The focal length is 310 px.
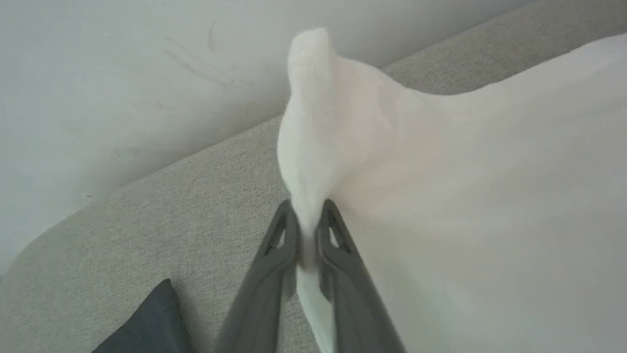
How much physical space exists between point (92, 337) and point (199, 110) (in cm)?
23.6

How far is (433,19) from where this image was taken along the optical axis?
284 mm

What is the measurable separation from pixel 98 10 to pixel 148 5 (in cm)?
3.7

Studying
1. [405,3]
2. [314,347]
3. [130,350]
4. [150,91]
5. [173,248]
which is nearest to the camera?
[314,347]

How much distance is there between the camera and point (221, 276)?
0.641 ft

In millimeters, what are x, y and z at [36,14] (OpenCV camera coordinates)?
(-205, -120, 218)

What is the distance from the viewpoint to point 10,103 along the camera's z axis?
0.971ft

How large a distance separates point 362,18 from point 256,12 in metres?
0.094

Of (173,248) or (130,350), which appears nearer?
(130,350)

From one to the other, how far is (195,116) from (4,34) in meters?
0.176

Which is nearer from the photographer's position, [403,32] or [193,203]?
[193,203]

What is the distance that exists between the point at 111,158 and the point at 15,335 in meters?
0.229

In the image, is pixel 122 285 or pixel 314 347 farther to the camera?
pixel 122 285

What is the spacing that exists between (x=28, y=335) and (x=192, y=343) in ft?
0.572

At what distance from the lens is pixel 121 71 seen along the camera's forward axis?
28.5 centimetres

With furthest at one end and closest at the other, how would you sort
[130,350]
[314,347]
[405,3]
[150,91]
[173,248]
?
[150,91], [405,3], [173,248], [130,350], [314,347]

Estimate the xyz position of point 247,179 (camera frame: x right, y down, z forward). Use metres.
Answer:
(-0.048, 0.003, 0.226)

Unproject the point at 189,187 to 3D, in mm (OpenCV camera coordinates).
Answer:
(-97, 9, 245)

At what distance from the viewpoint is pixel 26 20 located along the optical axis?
0.221 metres

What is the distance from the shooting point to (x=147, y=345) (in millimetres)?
185

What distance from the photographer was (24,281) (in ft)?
0.927

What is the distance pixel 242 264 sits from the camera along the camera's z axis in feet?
0.636

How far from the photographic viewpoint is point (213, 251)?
0.675 ft
